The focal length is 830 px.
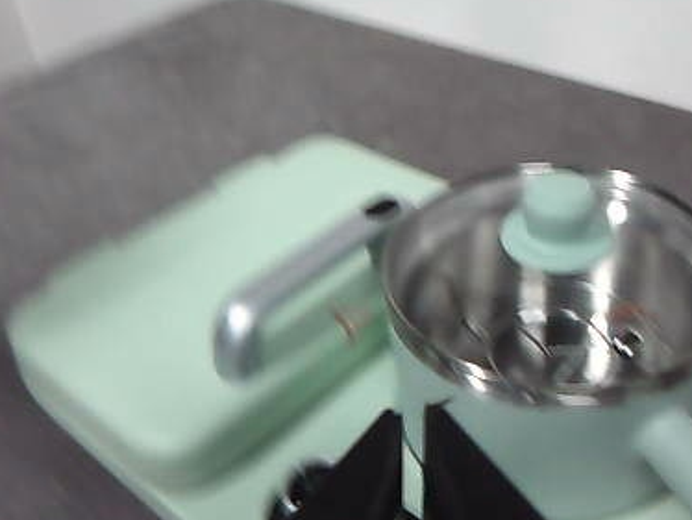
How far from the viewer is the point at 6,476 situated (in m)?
0.499

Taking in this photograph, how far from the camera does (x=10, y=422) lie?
53.2 centimetres

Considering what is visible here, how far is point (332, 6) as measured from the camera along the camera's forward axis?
982 mm

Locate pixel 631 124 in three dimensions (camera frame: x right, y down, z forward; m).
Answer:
(0.256, -0.121, 0.729)

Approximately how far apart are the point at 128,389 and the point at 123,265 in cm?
10.4

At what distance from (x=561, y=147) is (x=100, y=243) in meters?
0.390

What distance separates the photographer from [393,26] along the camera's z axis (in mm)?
941

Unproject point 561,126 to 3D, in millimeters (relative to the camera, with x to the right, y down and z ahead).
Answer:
(194, -121, 738)

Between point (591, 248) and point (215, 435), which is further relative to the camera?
point (215, 435)

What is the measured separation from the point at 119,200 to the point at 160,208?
41mm

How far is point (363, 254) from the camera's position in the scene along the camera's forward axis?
46.6 centimetres

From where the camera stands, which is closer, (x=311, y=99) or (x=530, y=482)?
(x=530, y=482)

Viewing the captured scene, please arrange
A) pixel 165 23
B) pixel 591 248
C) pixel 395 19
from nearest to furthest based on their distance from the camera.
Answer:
pixel 591 248 → pixel 395 19 → pixel 165 23

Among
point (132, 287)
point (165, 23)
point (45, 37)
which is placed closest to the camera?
point (132, 287)

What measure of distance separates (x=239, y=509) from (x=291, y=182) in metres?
0.228

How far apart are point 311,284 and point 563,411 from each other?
15.1 cm

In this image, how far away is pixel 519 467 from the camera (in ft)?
1.138

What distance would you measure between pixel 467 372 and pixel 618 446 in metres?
0.069

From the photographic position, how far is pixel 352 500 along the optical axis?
3.67 inches

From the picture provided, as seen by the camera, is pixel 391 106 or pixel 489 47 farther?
pixel 489 47

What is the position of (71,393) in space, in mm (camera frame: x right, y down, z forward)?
(-137, 66, 432)

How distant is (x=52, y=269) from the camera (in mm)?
650

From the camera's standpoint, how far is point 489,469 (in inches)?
3.93
